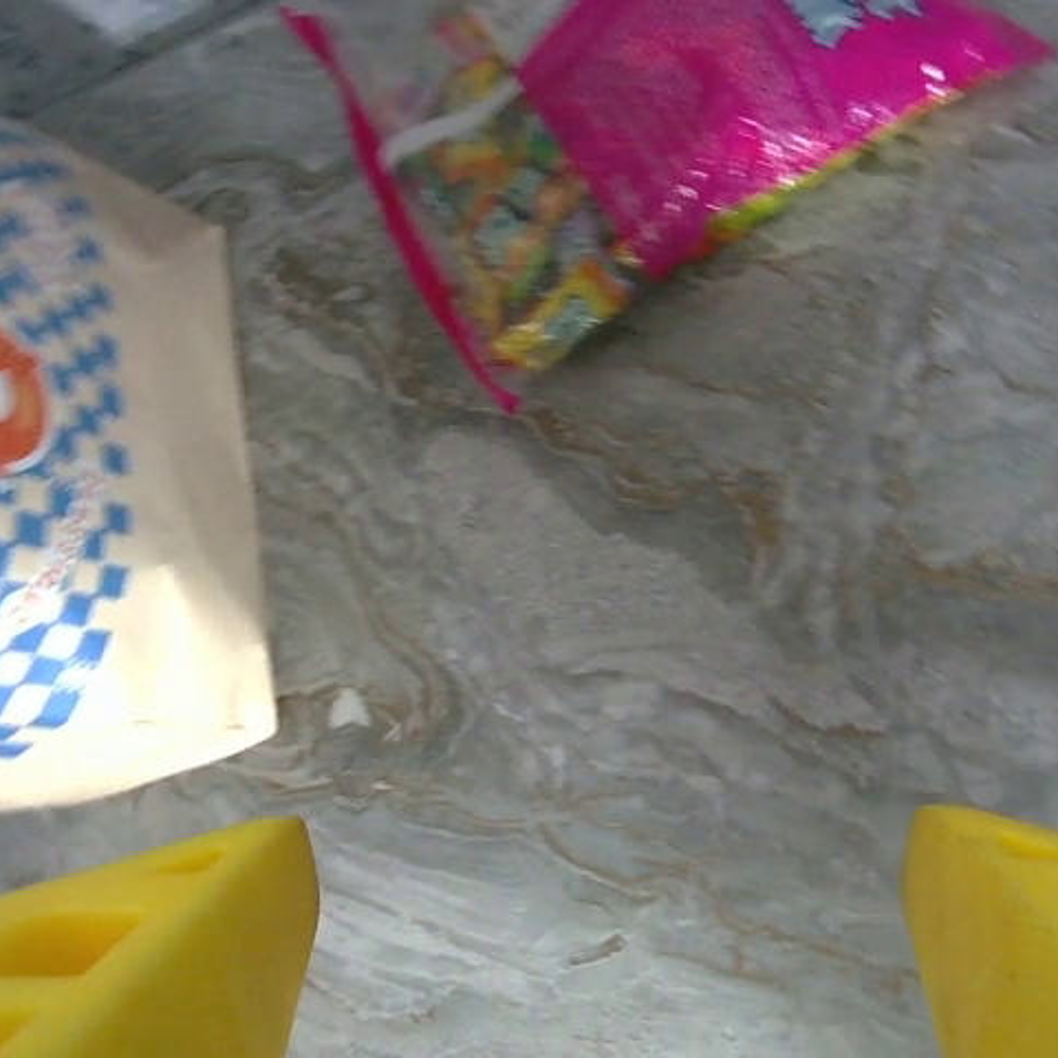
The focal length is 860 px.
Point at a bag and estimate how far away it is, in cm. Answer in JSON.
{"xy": [80, 660], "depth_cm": 29.9}
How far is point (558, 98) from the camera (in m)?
0.333
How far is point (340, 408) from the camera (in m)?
0.416
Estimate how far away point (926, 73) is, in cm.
30.3
